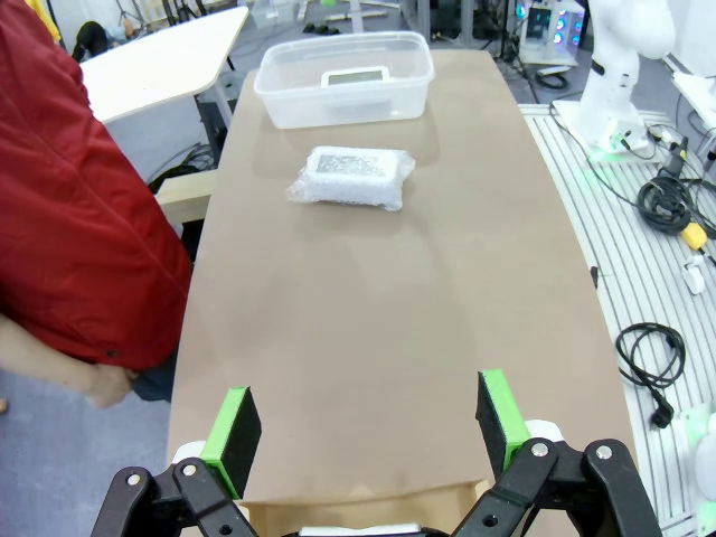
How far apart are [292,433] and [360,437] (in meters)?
0.082

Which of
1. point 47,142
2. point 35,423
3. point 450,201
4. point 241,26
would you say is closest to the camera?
point 47,142

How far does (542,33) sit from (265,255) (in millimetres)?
2728

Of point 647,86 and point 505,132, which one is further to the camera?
point 647,86

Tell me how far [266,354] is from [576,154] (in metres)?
0.809

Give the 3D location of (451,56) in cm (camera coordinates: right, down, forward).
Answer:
(21.5, -52.3, 86.1)

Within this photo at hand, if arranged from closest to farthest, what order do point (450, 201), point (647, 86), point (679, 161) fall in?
1. point (450, 201)
2. point (679, 161)
3. point (647, 86)

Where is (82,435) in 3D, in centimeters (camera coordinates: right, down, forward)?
(-120.3, 69.3, 136.4)

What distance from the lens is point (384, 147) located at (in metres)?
0.701

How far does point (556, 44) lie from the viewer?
91.68 inches

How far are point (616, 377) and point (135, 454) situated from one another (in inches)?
63.50

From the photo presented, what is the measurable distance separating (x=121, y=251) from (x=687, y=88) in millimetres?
1441

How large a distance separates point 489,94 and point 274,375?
687 millimetres

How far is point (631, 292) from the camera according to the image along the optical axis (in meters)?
0.651

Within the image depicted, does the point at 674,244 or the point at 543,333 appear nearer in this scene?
the point at 543,333

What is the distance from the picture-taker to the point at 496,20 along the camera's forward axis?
243.0 cm

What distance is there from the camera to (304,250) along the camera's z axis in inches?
23.53

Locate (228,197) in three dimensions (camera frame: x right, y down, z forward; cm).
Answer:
(-23.0, -13.5, 67.2)

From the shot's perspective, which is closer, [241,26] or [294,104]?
[294,104]

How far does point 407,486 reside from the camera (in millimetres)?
417

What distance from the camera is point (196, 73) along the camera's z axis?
94.4 cm

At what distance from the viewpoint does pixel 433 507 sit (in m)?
0.402

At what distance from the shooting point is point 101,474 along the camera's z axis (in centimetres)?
127.2
